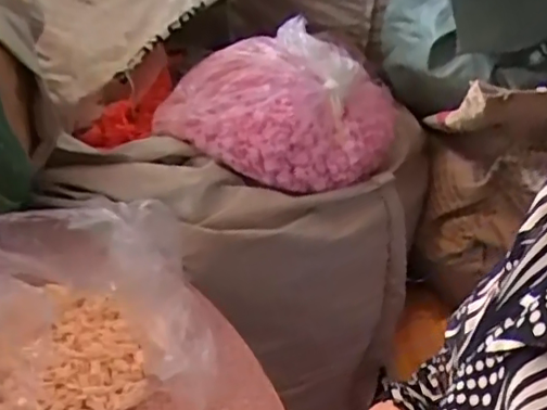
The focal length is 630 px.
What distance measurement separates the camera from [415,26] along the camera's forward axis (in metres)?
0.91

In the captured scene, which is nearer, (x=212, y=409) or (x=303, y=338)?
(x=212, y=409)

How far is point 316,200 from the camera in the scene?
0.75 metres

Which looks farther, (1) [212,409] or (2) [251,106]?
(2) [251,106]

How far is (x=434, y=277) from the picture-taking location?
0.85 meters

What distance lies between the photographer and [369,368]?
93.6 cm

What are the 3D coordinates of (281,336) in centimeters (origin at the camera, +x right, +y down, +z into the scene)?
(1.0, 15.8, 75.3)

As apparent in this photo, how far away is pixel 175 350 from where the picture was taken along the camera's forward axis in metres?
0.47

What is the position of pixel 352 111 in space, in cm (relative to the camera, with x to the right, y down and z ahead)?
(10.0, -11.9, 79.7)

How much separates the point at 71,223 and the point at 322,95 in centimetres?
38.1

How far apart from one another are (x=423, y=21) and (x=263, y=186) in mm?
342

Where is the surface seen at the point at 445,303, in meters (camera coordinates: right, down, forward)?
(0.239, 0.137, 0.870)

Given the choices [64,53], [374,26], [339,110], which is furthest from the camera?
[374,26]

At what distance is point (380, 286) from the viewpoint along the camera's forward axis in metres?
0.82

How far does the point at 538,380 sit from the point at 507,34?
26.79 inches

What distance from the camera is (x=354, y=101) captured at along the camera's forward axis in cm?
80.6

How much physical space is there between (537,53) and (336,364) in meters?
0.50

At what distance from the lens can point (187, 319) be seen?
528 mm

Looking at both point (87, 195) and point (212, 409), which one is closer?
point (212, 409)

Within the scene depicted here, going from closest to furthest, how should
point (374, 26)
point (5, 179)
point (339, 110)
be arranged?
point (5, 179)
point (339, 110)
point (374, 26)

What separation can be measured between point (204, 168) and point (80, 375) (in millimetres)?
294

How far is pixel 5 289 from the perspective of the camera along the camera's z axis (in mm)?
520

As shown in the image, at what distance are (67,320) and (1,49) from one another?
295 mm
